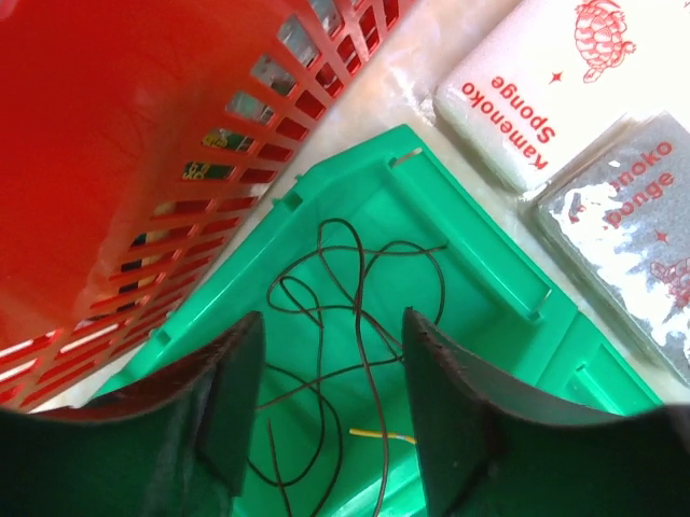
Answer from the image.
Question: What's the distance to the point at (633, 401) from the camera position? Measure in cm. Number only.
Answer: 18.4

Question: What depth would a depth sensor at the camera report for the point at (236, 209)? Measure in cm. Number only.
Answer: 22.2

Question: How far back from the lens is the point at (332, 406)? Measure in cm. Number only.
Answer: 25.6

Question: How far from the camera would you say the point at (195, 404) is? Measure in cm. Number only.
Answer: 7.6

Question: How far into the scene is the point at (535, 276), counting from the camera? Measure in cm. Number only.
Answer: 18.7

